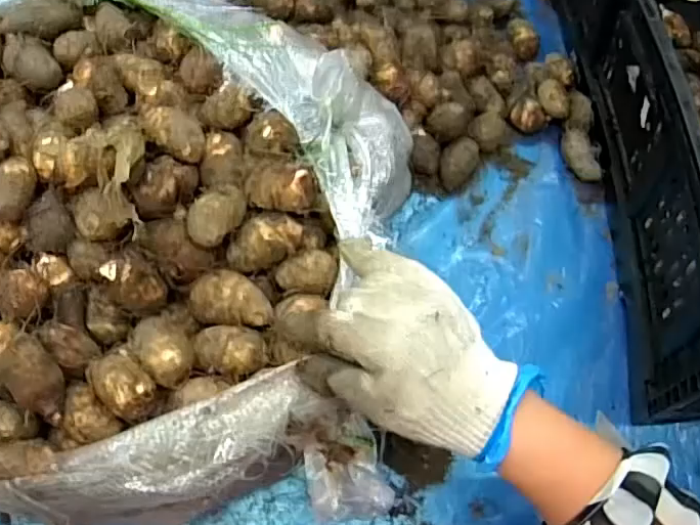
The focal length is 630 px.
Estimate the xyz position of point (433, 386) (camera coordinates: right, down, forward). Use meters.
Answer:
(0.048, 0.069, 0.346)

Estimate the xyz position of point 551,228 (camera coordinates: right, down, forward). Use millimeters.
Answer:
(210, -34, 626)

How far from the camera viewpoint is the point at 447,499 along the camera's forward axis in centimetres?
52.0

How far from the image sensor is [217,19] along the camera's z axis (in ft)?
1.596

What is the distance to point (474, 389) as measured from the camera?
13.81 inches

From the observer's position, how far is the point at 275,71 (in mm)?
475

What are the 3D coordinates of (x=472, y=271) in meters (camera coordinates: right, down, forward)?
(0.120, 0.009, 0.609)

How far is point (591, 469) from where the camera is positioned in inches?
13.26

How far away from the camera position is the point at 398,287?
1.242 ft

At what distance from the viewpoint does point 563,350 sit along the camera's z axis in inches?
23.10

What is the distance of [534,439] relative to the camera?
13.69 inches

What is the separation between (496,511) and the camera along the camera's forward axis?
518mm
